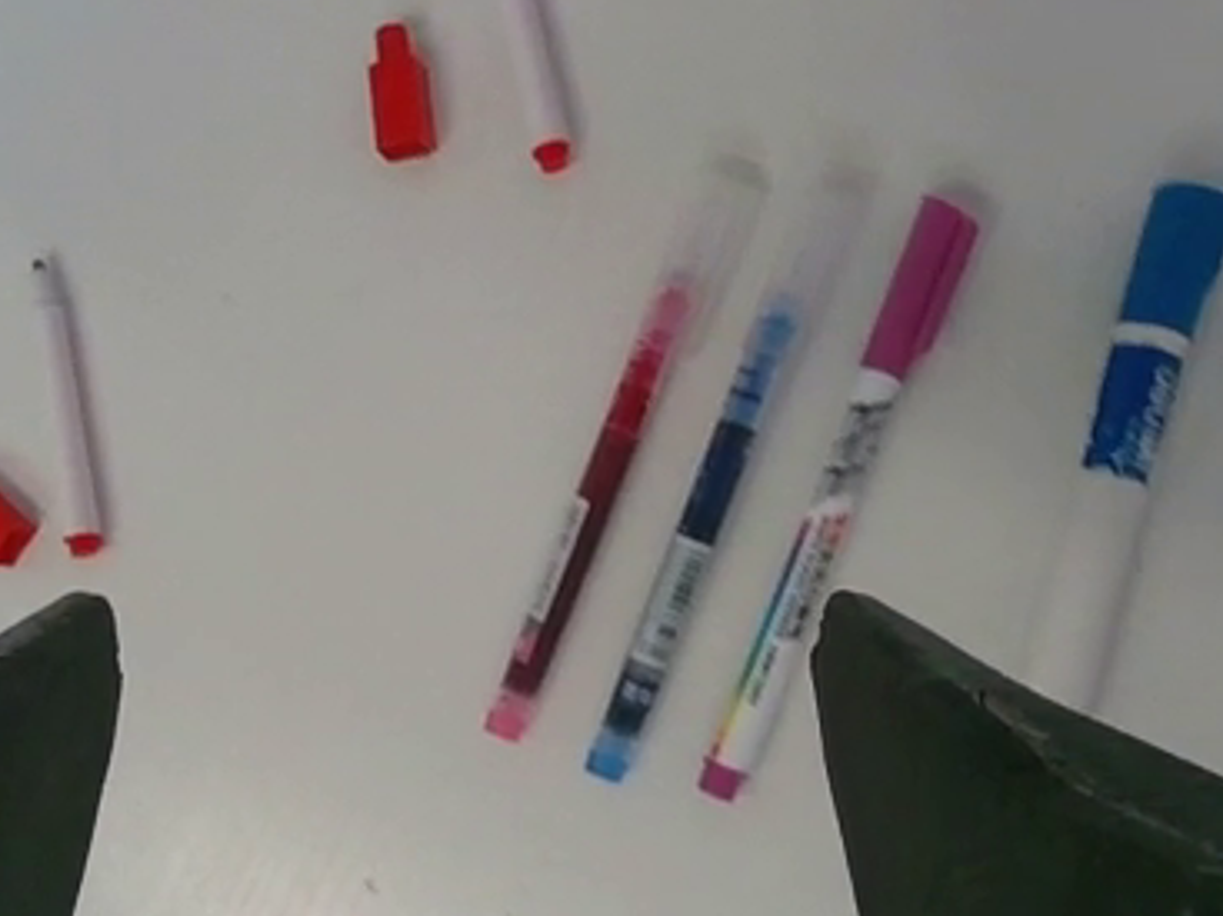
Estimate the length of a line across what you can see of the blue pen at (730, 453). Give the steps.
Real size ≈ 14.3 cm
Edges: (595, 775), (837, 201)
Size in the image = sqrt((837 - 595)^2 + (775 - 201)^2) = 623 px
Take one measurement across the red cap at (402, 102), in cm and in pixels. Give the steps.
Real size ≈ 3.6 cm
Edges: (395, 25), (407, 157)
Size in the image = sqrt((407 - 395)^2 + (157 - 25)^2) = 133 px
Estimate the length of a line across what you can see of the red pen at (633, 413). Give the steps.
Real size ≈ 14.7 cm
Edges: (492, 730), (746, 161)
Size in the image = sqrt((746 - 492)^2 + (730 - 161)^2) = 623 px
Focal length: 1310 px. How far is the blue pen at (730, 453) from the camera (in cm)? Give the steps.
Distance from the camera = focal length * real size / size in the image = 1310 * 14.3 / 623 = 30.1 cm
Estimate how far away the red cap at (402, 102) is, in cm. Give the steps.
Distance from the camera = focal length * real size / size in the image = 1310 * 3.6 / 133 = 35.5 cm
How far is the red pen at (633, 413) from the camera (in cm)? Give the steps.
Distance from the camera = focal length * real size / size in the image = 1310 * 14.7 / 623 = 30.9 cm
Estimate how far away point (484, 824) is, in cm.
30.6
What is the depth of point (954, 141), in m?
0.293
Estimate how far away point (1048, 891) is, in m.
0.089
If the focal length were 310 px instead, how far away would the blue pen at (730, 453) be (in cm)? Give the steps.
Distance from the camera = focal length * real size / size in the image = 310 * 14.3 / 623 = 7.1 cm
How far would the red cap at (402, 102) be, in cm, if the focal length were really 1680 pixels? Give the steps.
Distance from the camera = focal length * real size / size in the image = 1680 * 3.6 / 133 = 45.5 cm
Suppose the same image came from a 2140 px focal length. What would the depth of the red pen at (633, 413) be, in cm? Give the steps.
Distance from the camera = focal length * real size / size in the image = 2140 * 14.7 / 623 = 50.5 cm
